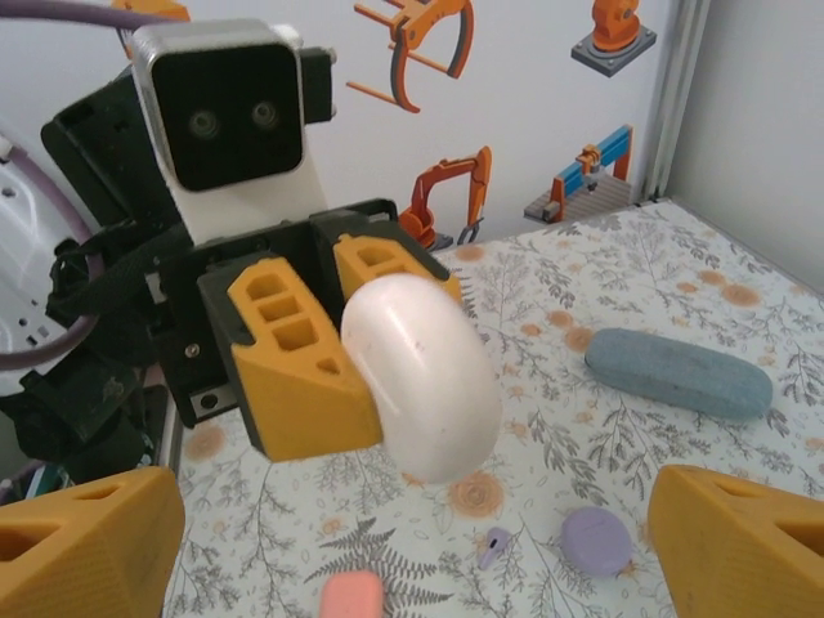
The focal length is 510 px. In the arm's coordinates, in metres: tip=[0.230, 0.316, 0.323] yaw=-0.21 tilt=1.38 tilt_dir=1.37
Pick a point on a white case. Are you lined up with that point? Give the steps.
White case: at (419, 379)
Going straight down, the gripper lands: below the image
Error right in the image: about 0.002 m
Error up in the image: about 0.017 m
Image right, in the arm's axes = (cos(yaw), sin(yaw)) = (cos(-0.21), sin(-0.21)) = (0.978, -0.208)
Image up, in the arm's axes = (-sin(yaw), cos(yaw)) = (0.208, 0.978)
Move = error right * image right + error up * image up = 0.002 * (0.978, -0.208) + 0.017 * (0.208, 0.978) = (0.005, 0.016) m
Target = tip + move = (0.230, 0.316) + (0.005, 0.016) = (0.235, 0.332) m
Distance to move = sqrt(0.005^2 + 0.016^2) = 0.017 m
Lined up (within 0.02 m)? 0.017 < 0.02, so yes
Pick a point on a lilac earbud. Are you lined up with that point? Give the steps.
Lilac earbud: at (492, 547)
Going straight down, the gripper lands: below the image
Error right in the image: about 0.035 m
Error up in the image: about 0.139 m
Image right, in the arm's axes = (cos(yaw), sin(yaw)) = (cos(-0.21), sin(-0.21)) = (0.978, -0.208)
Image up, in the arm's axes = (-sin(yaw), cos(yaw)) = (0.208, 0.978)
Move = error right * image right + error up * image up = 0.035 * (0.978, -0.208) + 0.139 * (0.208, 0.978) = (0.063, 0.129) m
Target = tip + move = (0.230, 0.316) + (0.063, 0.129) = (0.293, 0.445) m
Distance to move = sqrt(0.063^2 + 0.129^2) = 0.144 m
Lined up (within 0.02 m)? 0.144 >= 0.02, so no
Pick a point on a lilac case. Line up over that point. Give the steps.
Lilac case: at (595, 542)
Going straight down, the gripper lands: below the image
Error right in the image: about 0.109 m
Error up in the image: about 0.134 m
Image right, in the arm's axes = (cos(yaw), sin(yaw)) = (cos(-0.21), sin(-0.21)) = (0.978, -0.208)
Image up, in the arm's axes = (-sin(yaw), cos(yaw)) = (0.208, 0.978)
Move = error right * image right + error up * image up = 0.109 * (0.978, -0.208) + 0.134 * (0.208, 0.978) = (0.134, 0.108) m
Target = tip + move = (0.230, 0.316) + (0.134, 0.108) = (0.364, 0.424) m
Distance to move = sqrt(0.134^2 + 0.108^2) = 0.172 m
Already lined up (within 0.02 m)? 0.172 >= 0.02, so no
